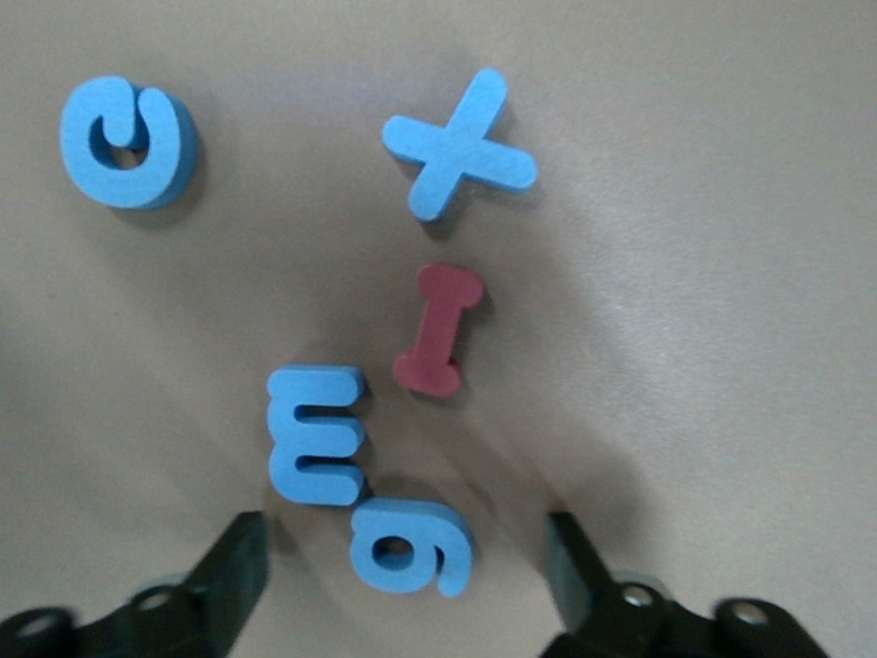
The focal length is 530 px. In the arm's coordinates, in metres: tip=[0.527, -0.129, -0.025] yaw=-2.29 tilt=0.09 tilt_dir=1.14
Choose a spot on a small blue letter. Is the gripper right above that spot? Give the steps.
Small blue letter: at (433, 528)
Where the gripper would land: (406, 524)
Error right in the picture ≈ 0.011 m
Error up in the picture ≈ 0.012 m
Picture right, in the arm's axes = (cos(yaw), sin(yaw)) = (cos(-2.29), sin(-2.29)) = (-0.659, -0.752)
Picture up, in the arm's axes = (-sin(yaw), cos(yaw)) = (0.752, -0.659)
Move = error right · picture right + error up · picture up = 0.011 · (-0.659, -0.752) + 0.012 · (0.752, -0.659) = (0.002, -0.016) m
New position = tip + move = (0.527, -0.129) + (0.002, -0.016) = (0.529, -0.145) m
Length of the move = √(0.002² + (-0.016)²) = 0.016 m
Lined up (within 0.02 m)? 0.016 < 0.02, so yes
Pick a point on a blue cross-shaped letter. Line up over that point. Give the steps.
Blue cross-shaped letter: at (452, 151)
Where the gripper would land: (406, 524)
Error right in the picture ≈ 0.017 m
Error up in the picture ≈ 0.107 m
Picture right, in the arm's axes = (cos(yaw), sin(yaw)) = (cos(-2.29), sin(-2.29)) = (-0.659, -0.752)
Picture up, in the arm's axes = (-sin(yaw), cos(yaw)) = (0.752, -0.659)
Move = error right · picture right + error up · picture up = 0.017 · (-0.659, -0.752) + 0.107 · (0.752, -0.659) = (0.069, -0.083) m
New position = tip + move = (0.527, -0.129) + (0.069, -0.083) = (0.596, -0.212) m
Length of the move = √(0.069² + (-0.083)²) = 0.108 m
Lined up already (within 0.02 m)? 0.108 ≥ 0.02, so no
